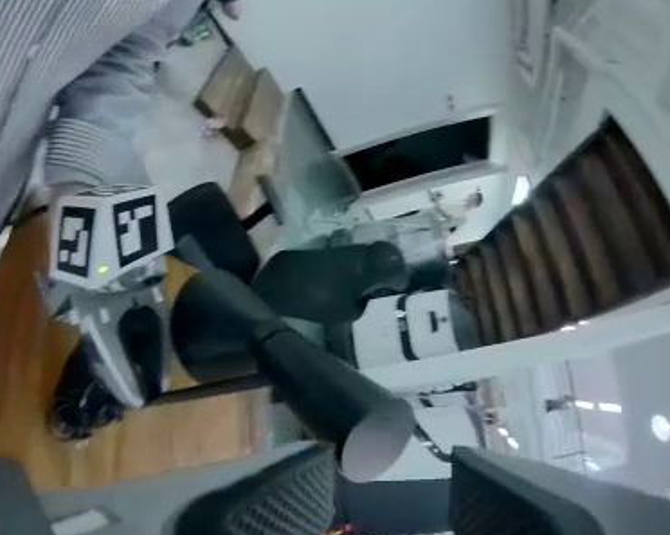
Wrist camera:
Can you measure point [319, 90] to point [490, 213]?
1. 8.2 feet 2. 16.5 feet

1. 8.2 feet

Can you measure point [591, 258] to point [557, 229]?
1. 2.7 feet 2. 1.4 feet

2. 1.4 feet

Can you measure point [397, 236] to point [420, 63]?
1. 3.5 feet 2. 6.2 feet

2. 6.2 feet

